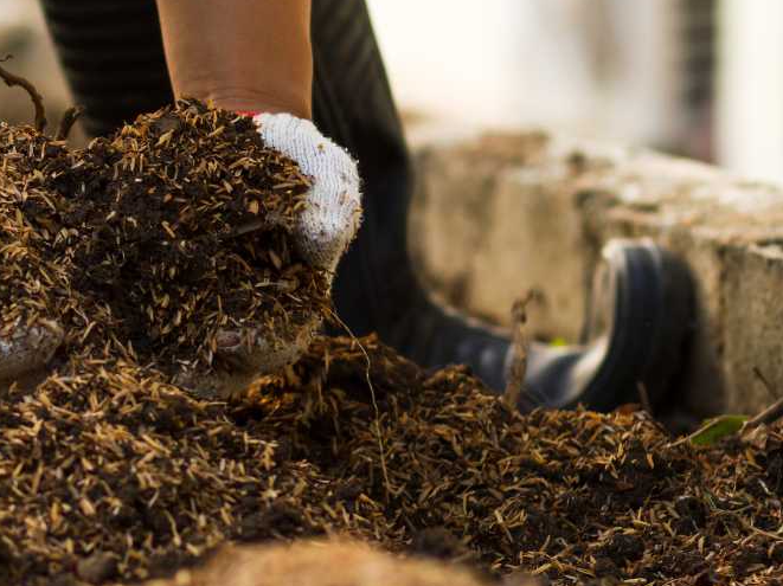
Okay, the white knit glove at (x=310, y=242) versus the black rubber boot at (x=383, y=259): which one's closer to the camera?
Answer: The white knit glove, I think.
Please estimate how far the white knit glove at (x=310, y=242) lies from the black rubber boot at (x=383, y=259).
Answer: It comes to 40.9 cm.
